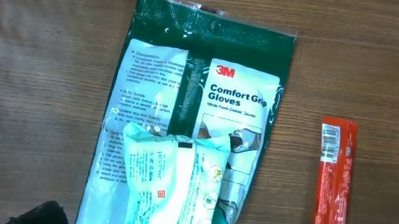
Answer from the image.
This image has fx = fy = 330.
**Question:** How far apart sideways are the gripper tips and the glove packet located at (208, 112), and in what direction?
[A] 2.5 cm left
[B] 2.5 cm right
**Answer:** [A] 2.5 cm left

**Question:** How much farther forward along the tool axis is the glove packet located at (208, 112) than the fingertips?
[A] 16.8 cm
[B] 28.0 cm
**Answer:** [A] 16.8 cm

